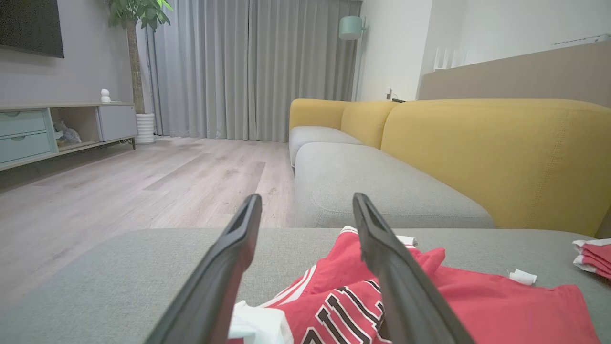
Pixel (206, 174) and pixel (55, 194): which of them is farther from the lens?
pixel (206, 174)
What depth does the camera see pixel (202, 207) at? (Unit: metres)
1.30
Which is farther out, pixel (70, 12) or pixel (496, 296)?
pixel (70, 12)
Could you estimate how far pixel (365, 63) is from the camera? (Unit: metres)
2.90
